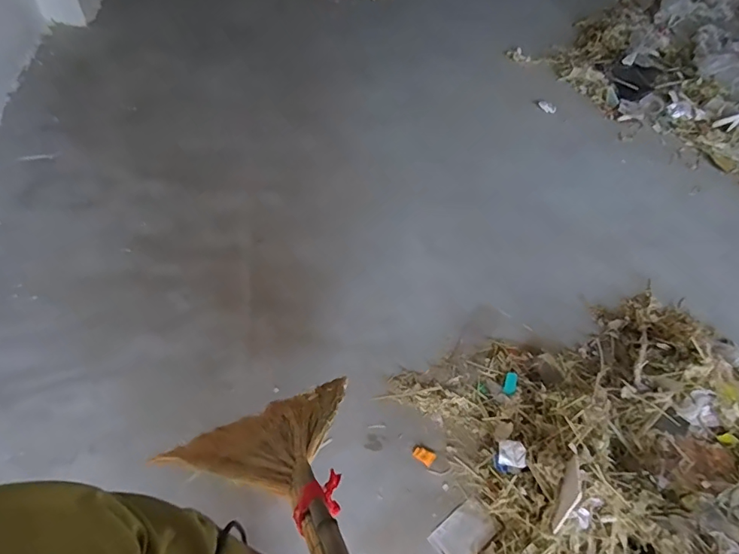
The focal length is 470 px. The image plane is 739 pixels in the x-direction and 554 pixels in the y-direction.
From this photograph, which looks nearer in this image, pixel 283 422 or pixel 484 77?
pixel 283 422

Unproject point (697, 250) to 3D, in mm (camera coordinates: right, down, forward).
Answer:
(1407, -114, 2025)

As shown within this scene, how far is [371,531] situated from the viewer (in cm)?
121.7

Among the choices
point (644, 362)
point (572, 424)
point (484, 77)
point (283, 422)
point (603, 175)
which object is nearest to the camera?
point (283, 422)

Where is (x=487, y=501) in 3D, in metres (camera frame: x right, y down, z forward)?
(0.312, 0.595, 1.253)

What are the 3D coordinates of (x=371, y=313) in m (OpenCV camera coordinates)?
(0.007, 0.133, 1.729)

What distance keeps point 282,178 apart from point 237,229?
0.377 meters

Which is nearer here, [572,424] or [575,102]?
[572,424]

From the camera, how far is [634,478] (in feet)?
3.913

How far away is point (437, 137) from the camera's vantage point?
8.112 feet

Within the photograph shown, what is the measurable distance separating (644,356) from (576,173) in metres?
1.100

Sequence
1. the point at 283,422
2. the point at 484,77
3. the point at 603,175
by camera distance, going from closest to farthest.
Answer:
the point at 283,422 < the point at 603,175 < the point at 484,77

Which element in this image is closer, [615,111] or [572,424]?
[572,424]

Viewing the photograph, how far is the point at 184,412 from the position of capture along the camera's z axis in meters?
1.298

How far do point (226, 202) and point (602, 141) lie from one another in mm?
1746

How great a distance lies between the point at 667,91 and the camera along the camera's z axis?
2318 millimetres

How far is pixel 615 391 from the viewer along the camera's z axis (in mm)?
1419

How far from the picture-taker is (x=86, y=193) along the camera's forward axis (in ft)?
5.704

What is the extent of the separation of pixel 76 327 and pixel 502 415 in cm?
137.9

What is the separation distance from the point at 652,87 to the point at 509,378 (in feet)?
5.902

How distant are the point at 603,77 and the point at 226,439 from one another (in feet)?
7.820

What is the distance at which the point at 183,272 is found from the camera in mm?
1682

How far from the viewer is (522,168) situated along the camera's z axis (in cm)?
236.1
